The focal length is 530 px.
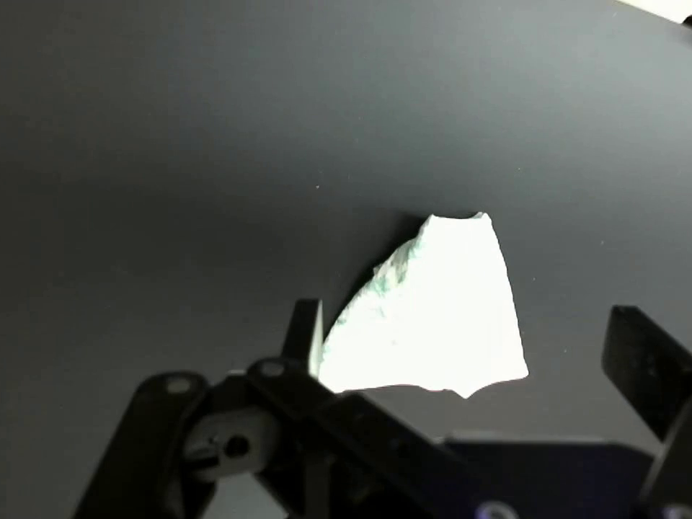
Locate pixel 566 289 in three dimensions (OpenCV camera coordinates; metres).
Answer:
(0.210, 0.028, 0.494)

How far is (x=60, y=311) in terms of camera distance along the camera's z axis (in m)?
0.499

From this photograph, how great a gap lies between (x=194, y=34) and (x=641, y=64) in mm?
359

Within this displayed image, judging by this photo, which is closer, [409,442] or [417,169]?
[409,442]

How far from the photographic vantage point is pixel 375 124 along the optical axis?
0.440 meters

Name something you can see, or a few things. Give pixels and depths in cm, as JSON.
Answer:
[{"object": "cloth", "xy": [436, 318], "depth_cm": 47.7}]

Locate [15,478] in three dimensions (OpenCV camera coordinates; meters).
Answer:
(-0.344, 0.229, 0.566)

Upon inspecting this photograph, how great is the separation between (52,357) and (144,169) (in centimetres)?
21.2

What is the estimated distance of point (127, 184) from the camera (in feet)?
1.502

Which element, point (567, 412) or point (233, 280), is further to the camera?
point (567, 412)

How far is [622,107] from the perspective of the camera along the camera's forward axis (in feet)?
1.429

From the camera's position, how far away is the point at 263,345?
51.3cm

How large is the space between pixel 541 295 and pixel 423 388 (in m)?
0.148

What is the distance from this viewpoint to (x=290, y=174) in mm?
455

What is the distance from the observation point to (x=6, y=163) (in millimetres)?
451

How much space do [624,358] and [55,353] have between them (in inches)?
20.25

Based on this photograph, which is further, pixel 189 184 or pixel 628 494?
pixel 189 184

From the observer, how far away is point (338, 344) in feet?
1.668
